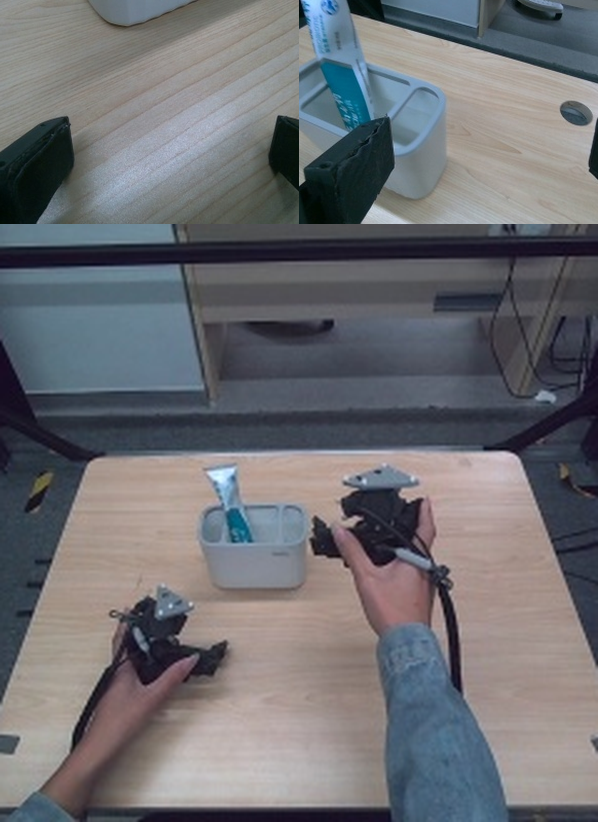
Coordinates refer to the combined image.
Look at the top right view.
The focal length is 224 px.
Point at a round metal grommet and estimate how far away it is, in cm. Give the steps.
Pixel: (575, 112)
Endpoints: (560, 113), (591, 113)
Span in the image = 591 - 560 = 31 px
Actual span: about 4.9 cm
Distance from the camera = focal length * actual span / span in the image = 224 * 4.9 / 31 = 35.4 cm
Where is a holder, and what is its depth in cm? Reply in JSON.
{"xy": [426, 143], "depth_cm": 17.7}
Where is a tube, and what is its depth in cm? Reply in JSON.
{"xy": [340, 66], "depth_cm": 19.5}
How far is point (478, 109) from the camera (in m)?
0.340
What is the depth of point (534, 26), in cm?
161.9
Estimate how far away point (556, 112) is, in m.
0.343
